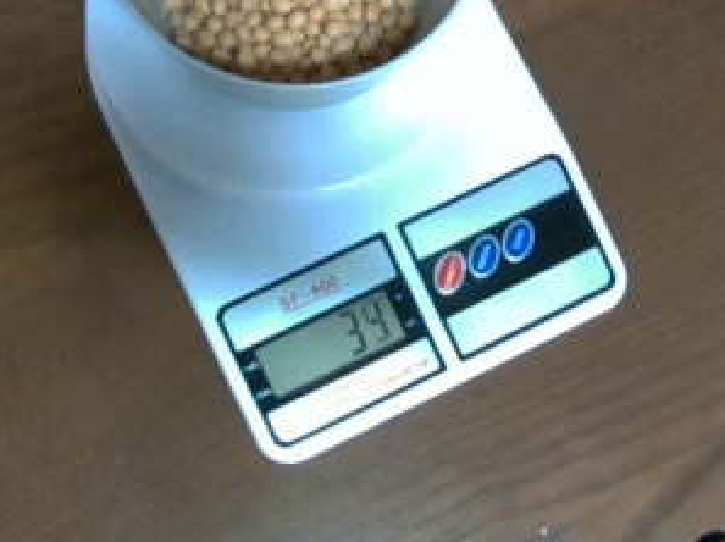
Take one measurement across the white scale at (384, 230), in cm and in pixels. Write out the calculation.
Actual size ≈ 15.1 cm
Edges: (156, 228), (518, 56)
Size in the image = √((518 − 156)² + (228 − 56)²) = 401 px
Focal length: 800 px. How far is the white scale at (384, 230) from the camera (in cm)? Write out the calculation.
Distance = focal length × actual size / size in the image = 800 × 15.1 / 401 = 30.1 cm
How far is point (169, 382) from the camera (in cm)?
30.1
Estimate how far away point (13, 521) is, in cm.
29.1
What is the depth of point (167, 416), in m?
0.299
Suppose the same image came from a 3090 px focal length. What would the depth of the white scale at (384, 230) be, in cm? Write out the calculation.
Distance = focal length × actual size / size in the image = 3090 × 15.1 / 401 = 116.4 cm
